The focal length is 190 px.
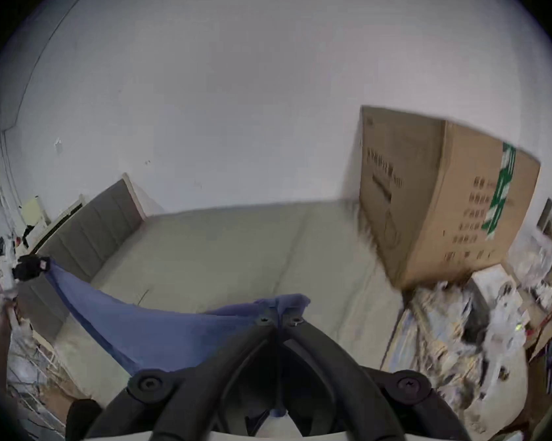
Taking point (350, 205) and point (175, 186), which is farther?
point (175, 186)

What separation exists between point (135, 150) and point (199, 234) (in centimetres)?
80.2

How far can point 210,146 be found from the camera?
3.051ft

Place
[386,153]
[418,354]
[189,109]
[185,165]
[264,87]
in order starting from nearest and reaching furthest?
[418,354], [386,153], [264,87], [189,109], [185,165]

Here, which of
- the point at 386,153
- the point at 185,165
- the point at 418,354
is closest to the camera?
the point at 418,354

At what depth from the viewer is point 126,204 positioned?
103.6 cm

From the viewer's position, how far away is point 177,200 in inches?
45.93

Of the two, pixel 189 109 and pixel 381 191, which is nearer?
pixel 381 191

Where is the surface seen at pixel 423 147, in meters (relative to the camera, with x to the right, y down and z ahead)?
(0.341, -0.177, 0.324)

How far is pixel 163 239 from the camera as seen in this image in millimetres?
916

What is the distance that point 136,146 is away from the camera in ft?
3.170

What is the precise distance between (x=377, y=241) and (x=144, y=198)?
152.9cm

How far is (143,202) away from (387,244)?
156.5 cm

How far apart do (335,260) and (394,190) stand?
0.319 metres

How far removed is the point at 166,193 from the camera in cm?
114.6

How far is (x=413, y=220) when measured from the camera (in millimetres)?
404

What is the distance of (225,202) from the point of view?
111.8 centimetres

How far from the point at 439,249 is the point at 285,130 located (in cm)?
79.7

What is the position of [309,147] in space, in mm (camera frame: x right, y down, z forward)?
(164, -362, 865)

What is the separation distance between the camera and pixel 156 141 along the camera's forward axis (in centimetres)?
93.7

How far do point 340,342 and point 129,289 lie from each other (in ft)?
2.777

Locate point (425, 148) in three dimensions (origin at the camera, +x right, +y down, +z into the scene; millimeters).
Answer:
(340, -171, 318)

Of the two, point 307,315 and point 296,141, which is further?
point 296,141
